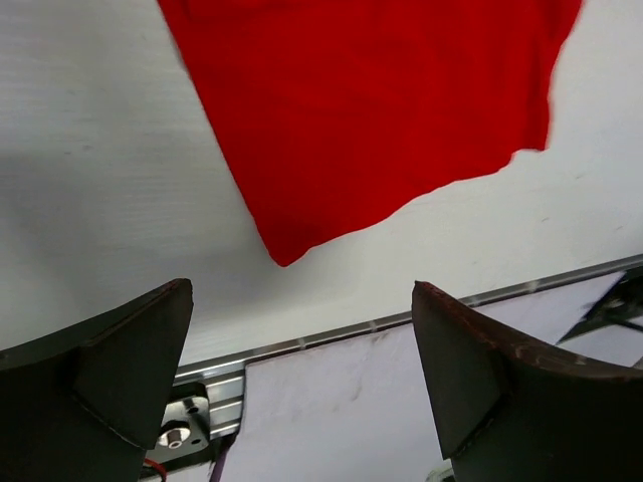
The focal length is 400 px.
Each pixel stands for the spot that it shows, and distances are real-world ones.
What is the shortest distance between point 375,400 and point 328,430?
50 millimetres

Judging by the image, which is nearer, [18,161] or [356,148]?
[18,161]

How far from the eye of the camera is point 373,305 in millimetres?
261

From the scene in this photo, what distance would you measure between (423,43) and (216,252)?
0.412ft

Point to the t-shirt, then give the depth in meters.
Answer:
(382, 100), 0.166 meters

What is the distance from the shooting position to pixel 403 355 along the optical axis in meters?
0.314

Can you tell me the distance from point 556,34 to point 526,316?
10.42 inches

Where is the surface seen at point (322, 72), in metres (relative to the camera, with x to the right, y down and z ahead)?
(0.003, -0.065, 0.149)

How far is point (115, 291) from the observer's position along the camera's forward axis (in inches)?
6.84

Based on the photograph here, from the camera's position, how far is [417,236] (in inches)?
9.23

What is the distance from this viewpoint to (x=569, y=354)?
0.255ft

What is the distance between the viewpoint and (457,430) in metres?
0.100

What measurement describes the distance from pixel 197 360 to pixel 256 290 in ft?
0.192

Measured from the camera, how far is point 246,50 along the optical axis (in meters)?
0.133

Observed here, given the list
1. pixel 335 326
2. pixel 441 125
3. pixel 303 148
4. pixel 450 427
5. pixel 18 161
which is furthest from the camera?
pixel 335 326

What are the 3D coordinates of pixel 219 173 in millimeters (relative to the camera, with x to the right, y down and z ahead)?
(-38, -29, 159)

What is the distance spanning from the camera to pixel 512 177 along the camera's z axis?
0.235m

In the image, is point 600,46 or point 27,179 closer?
point 27,179
